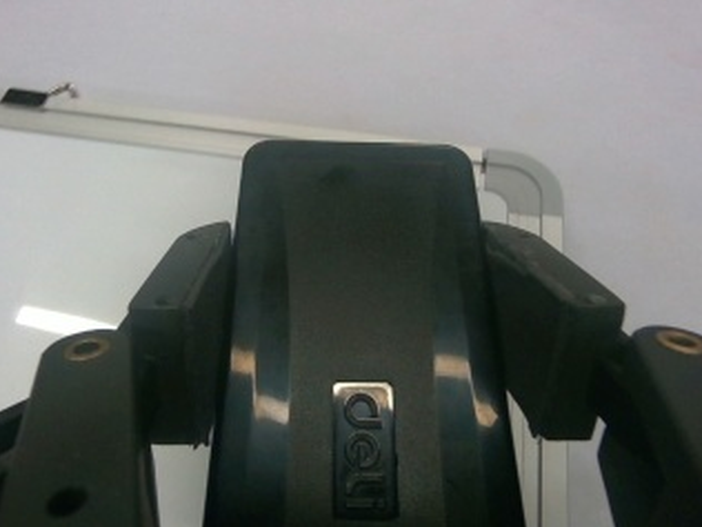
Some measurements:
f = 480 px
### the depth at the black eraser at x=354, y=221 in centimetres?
approx. 9.6cm

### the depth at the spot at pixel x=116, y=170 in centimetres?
approx. 17.3cm

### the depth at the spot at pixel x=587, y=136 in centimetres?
approx. 19.3cm

